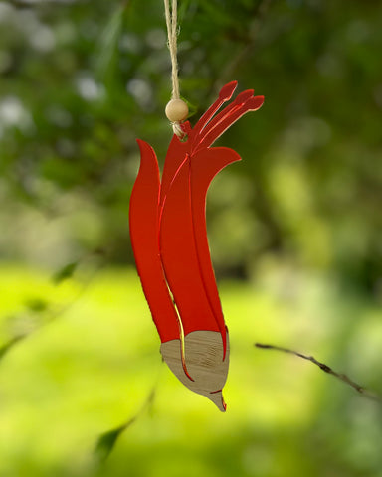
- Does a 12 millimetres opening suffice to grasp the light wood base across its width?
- Nope.
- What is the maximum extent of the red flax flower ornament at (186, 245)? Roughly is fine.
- About 117 millimetres.
